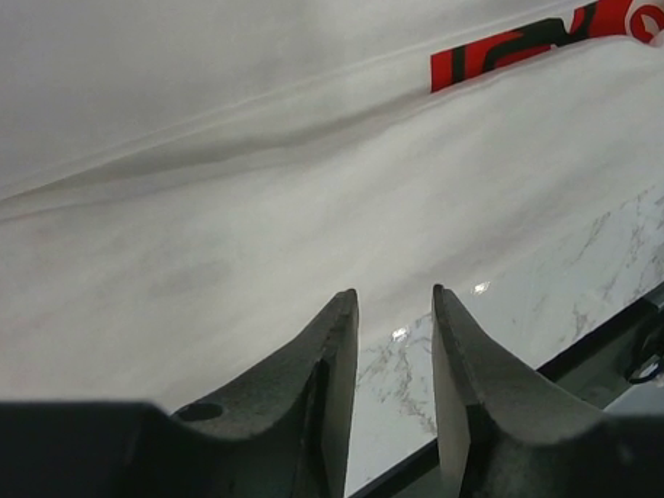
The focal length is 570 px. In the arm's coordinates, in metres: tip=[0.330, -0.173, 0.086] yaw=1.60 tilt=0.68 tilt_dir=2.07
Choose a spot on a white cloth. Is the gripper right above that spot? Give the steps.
White cloth: at (217, 41)
Going straight down, the gripper lands at: (266, 181)
Error right in the image ≈ -0.009 m
Error up in the image ≈ 0.052 m
Image right, in the arm's axes = (cos(yaw), sin(yaw)) = (cos(1.60), sin(1.60)) = (-0.029, 1.000)
Image up, in the arm's axes = (-sin(yaw), cos(yaw)) = (-1.000, -0.029)
Move = error right * image right + error up * image up = -0.009 * (-0.029, 1.000) + 0.052 * (-1.000, -0.029) = (-0.052, -0.011) m
Target = tip + move = (0.330, -0.173) + (-0.052, -0.011) = (0.278, -0.184) m
Length of the move = sqrt((-0.052)^2 + (-0.011)^2) = 0.053 m
Lined up (within 0.02 m)? 0.053 >= 0.02, so no
